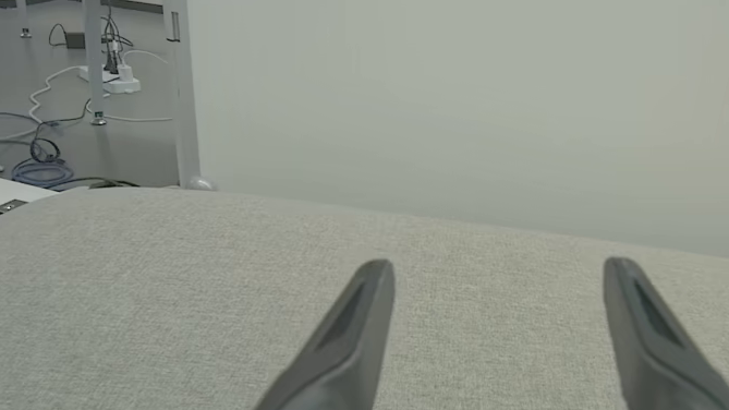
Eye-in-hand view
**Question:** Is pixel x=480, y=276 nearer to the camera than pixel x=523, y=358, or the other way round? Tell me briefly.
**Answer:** The closer one is pixel x=523, y=358.

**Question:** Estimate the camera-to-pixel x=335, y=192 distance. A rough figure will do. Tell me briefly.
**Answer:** 76 cm.

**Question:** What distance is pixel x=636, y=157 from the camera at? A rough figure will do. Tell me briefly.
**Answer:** Looks like 64 cm.

